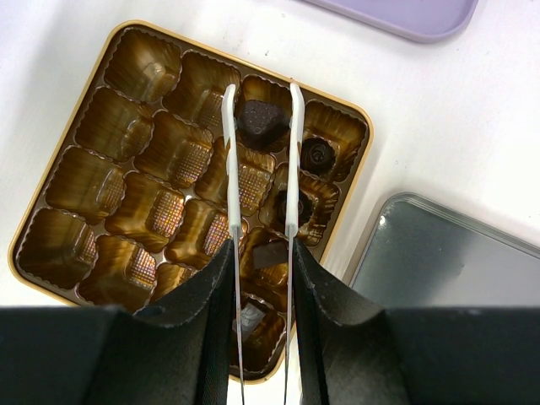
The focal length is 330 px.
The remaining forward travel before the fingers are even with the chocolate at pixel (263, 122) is 3.4 inches.
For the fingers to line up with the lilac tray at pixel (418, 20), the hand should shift 4.9 inches right.
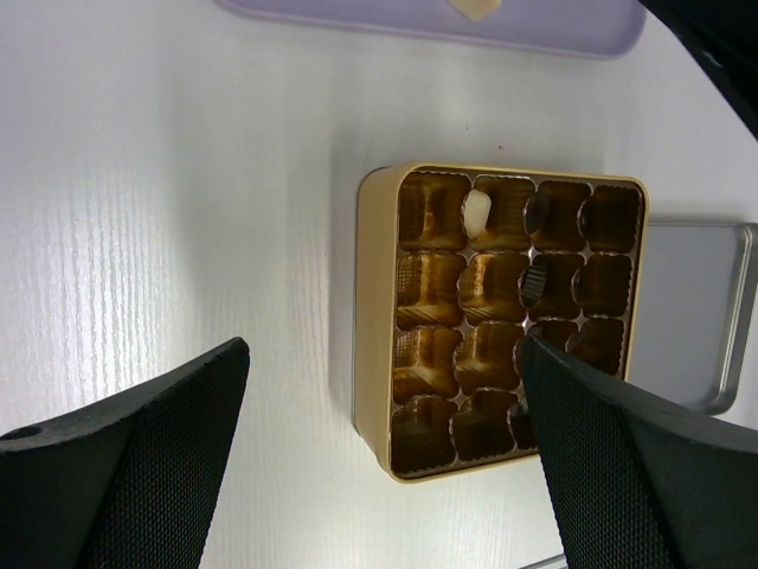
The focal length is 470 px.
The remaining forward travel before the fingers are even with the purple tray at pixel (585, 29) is 10.5 inches.
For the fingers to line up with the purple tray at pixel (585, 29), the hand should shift 5.6 inches right.
